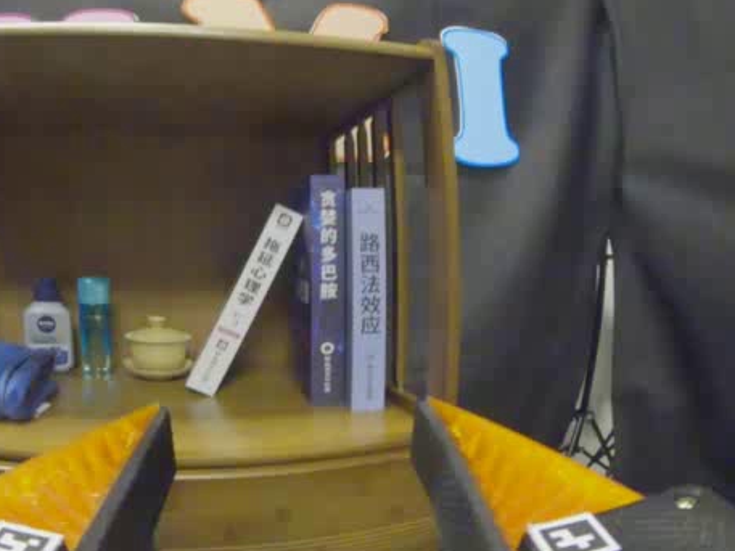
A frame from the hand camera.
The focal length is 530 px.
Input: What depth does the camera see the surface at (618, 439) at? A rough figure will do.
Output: approximately 105 cm
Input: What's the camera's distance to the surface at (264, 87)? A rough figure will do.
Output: approximately 49 cm
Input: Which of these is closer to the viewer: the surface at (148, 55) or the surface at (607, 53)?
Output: the surface at (148, 55)
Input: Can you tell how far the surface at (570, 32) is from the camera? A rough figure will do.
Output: approximately 98 cm
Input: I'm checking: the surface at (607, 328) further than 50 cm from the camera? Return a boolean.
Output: true
